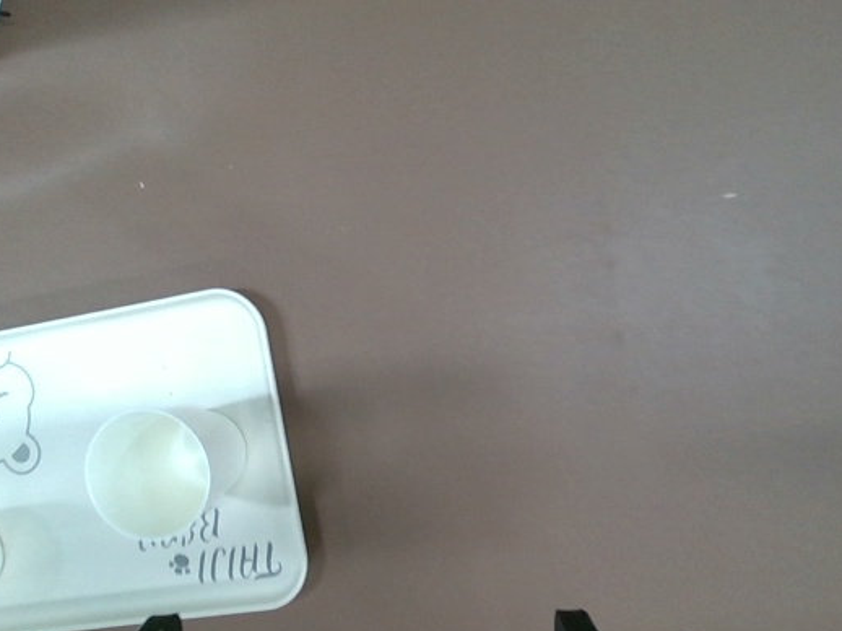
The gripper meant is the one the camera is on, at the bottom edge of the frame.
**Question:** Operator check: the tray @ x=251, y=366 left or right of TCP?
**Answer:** left

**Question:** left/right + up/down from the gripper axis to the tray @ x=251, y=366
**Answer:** 9.5 centimetres left, 4.7 centimetres up

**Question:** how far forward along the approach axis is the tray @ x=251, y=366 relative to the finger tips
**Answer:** approx. 27.2 centimetres

